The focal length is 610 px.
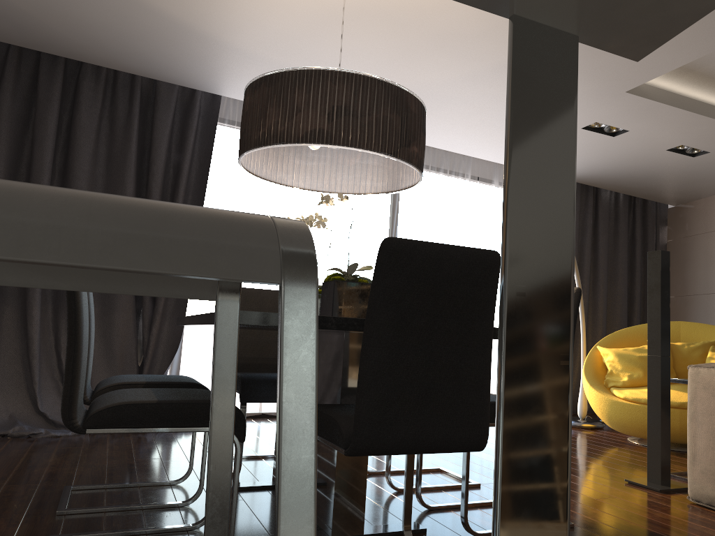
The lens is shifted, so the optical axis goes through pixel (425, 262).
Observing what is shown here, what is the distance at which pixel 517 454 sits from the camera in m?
0.45

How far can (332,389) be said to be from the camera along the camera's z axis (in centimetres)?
227

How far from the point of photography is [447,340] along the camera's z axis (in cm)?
167

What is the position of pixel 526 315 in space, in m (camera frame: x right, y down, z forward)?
(0.08, 0.04, 0.47)

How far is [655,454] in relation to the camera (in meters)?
3.28

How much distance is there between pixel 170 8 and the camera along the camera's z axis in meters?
3.48

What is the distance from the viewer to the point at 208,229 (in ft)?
1.54

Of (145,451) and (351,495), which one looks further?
(145,451)

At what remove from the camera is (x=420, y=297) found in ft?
5.34

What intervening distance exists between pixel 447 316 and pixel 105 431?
40.4 inches

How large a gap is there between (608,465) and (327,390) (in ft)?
7.44

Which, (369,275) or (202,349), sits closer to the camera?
(202,349)

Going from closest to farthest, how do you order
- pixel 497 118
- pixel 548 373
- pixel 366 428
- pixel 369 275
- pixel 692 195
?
pixel 548 373 < pixel 366 428 < pixel 497 118 < pixel 369 275 < pixel 692 195

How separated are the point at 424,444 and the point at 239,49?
3.19 m

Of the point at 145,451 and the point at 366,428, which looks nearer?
the point at 366,428

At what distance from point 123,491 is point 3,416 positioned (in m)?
1.84

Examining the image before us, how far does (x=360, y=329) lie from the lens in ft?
6.10

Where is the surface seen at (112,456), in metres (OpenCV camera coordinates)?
(-1.70, 1.06, 3.34)

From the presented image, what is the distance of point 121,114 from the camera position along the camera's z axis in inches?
180

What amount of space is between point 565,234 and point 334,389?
6.16 ft

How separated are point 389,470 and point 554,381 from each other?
2550 mm

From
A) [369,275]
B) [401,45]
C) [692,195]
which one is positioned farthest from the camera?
[692,195]

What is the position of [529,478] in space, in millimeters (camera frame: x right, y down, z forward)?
(77, 160, 453)
